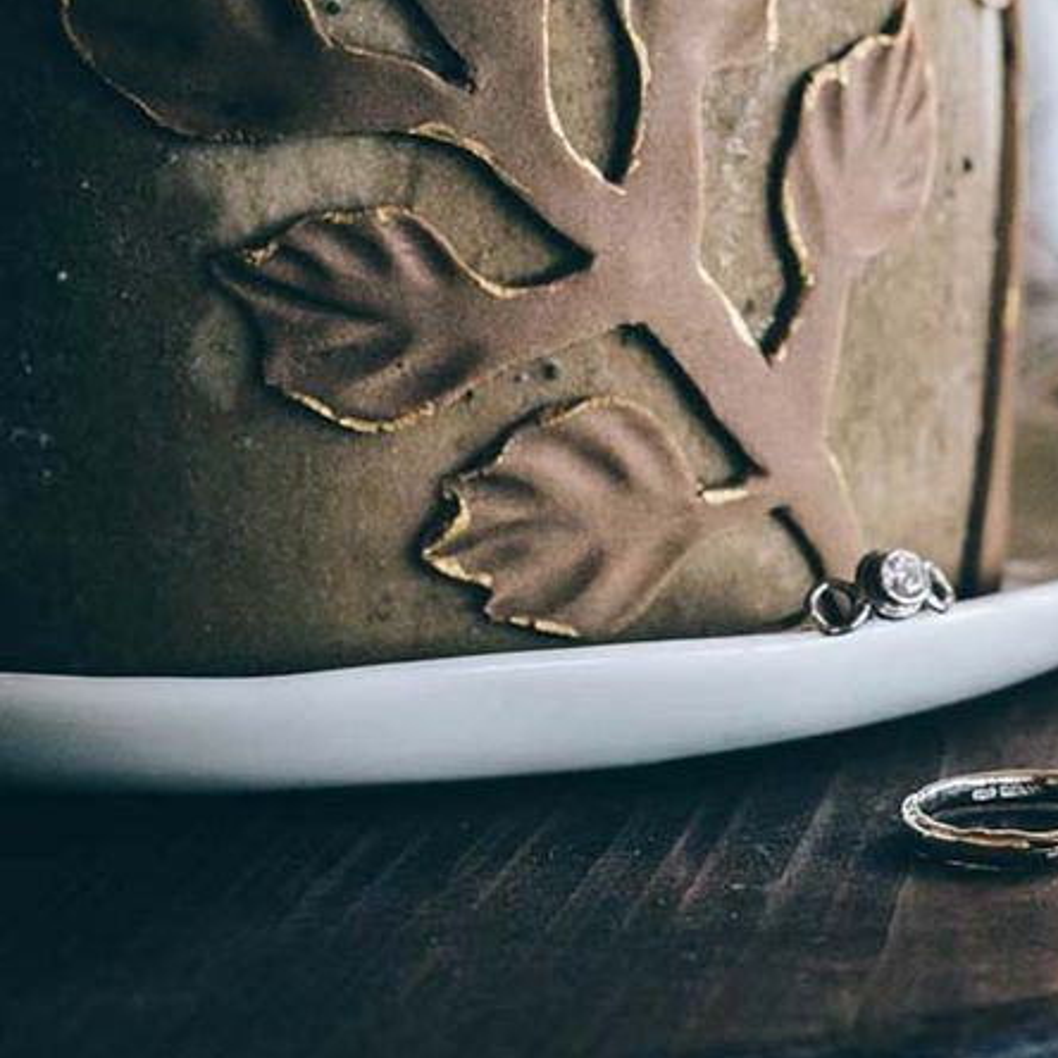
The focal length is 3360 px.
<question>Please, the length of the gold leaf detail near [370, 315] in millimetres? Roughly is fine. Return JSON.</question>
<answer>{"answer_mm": 25}</answer>
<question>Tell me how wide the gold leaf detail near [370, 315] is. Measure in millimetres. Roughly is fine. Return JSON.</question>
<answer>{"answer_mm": 16}</answer>
